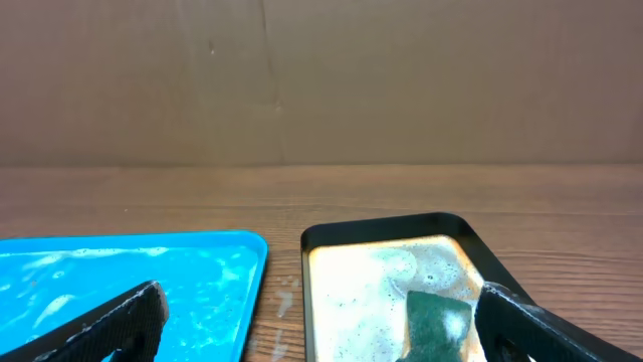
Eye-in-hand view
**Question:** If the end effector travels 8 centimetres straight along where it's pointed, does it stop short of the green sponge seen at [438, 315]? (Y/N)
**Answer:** Y

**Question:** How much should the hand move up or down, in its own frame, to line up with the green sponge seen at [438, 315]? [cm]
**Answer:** 14.1 down

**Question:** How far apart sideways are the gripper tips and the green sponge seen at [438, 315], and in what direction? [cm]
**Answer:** 9.8 to the right

